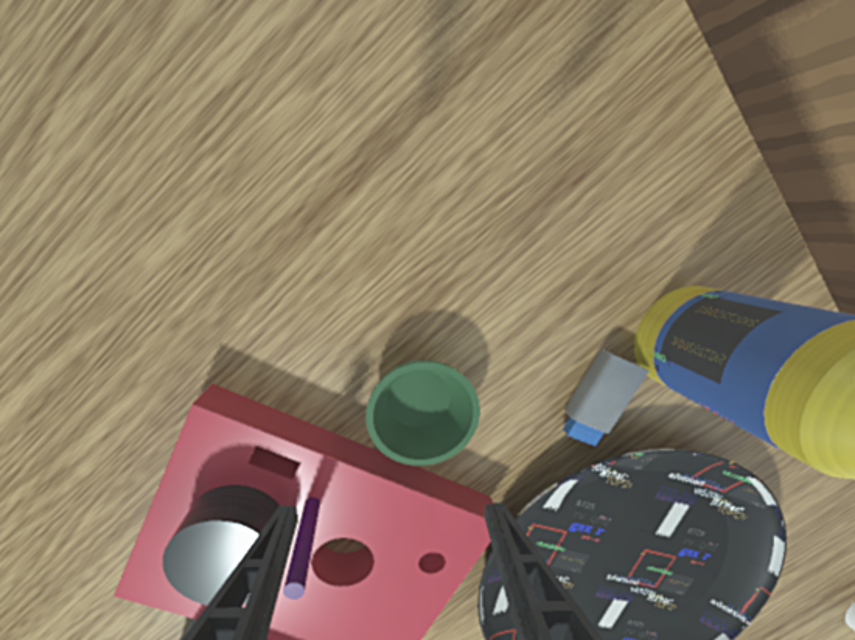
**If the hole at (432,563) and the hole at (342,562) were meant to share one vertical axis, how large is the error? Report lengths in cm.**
5.0 cm

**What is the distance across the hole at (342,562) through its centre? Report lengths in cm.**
3.5 cm

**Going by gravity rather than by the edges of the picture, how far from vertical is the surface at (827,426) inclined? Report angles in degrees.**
32°

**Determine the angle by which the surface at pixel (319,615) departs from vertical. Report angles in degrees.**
90°

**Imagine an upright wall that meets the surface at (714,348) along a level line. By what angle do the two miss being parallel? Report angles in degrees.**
0°

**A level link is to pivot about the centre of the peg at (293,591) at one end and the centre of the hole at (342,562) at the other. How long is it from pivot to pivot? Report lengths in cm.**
4.3 cm

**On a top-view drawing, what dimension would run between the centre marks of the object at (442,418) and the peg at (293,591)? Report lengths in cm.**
7.5 cm

